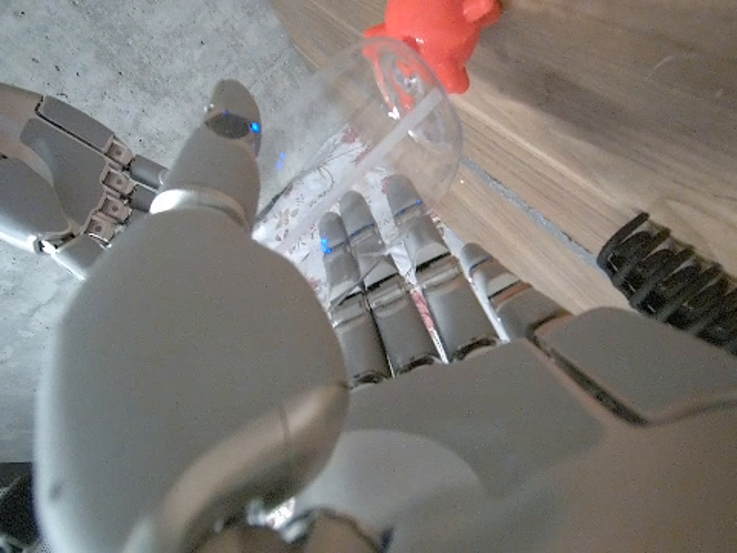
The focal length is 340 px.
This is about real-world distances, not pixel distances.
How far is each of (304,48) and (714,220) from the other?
71.2 cm

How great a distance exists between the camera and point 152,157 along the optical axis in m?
0.753

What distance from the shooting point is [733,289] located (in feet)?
0.544

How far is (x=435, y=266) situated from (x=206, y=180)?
0.254 ft

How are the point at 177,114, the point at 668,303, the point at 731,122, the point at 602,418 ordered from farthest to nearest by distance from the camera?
the point at 177,114 > the point at 668,303 > the point at 731,122 > the point at 602,418

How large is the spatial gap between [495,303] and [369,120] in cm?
7.6

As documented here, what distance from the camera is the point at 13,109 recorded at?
0.746 feet

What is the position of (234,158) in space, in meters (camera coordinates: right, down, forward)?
(-0.034, -0.027, 0.086)

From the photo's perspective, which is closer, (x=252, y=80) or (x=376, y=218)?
(x=376, y=218)

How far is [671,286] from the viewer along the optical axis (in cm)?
17.2

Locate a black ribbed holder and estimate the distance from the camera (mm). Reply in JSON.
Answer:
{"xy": [720, 314], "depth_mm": 162}

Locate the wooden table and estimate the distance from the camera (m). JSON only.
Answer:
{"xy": [667, 106], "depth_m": 0.141}

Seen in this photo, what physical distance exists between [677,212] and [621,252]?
27 millimetres

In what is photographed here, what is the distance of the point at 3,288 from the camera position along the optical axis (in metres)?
0.757

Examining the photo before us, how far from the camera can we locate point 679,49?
124 millimetres

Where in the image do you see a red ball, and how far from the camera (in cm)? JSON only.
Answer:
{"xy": [429, 28], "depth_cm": 16.0}

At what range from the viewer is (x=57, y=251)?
20.5 cm

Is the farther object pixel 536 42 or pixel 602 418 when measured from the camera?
pixel 536 42

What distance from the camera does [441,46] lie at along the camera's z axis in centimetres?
16.4

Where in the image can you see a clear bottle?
[396,131]

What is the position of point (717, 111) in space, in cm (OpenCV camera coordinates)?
(12.1, -5.2, 12.6)
